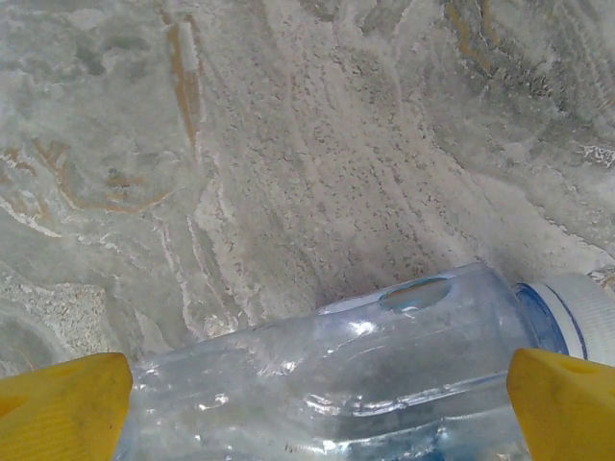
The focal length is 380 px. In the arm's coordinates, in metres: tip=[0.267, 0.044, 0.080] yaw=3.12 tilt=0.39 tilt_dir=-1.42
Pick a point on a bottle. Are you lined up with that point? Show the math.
Bottle: at (391, 374)
Spot straight below the gripper: (328, 305)
Gap right in the picture: about 0.026 m
Gap up in the picture: about -0.027 m
Picture right, in the arm's axes = (cos(yaw), sin(yaw)) = (cos(3.12), sin(3.12)) = (-1.000, 0.022)
Picture up, in the arm's axes = (-sin(yaw), cos(yaw)) = (-0.022, -1.000)
Move = gap right * picture right + gap up * picture up = 0.026 * (-1.000, 0.022) + (-0.027) * (-0.022, -1.000) = (-0.025, 0.028) m
Target = tip + move = (0.267, 0.044) + (-0.025, 0.028) = (0.242, 0.072) m
Length of the move = sqrt((-0.025)^2 + 0.028^2) = 0.038 m
Lined up (within 0.02 m)? 0.038 >= 0.02, so no
